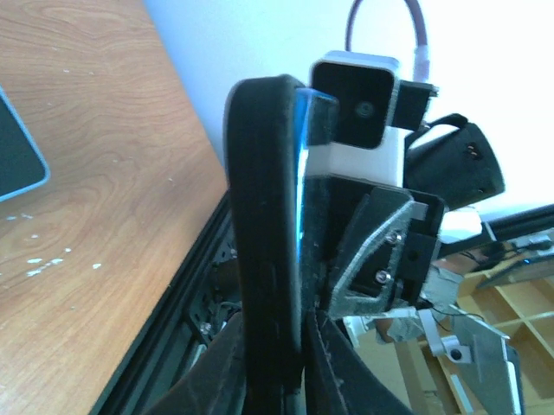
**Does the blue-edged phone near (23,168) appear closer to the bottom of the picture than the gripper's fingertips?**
no

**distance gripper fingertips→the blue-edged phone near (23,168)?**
0.260 m

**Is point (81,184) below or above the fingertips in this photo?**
above

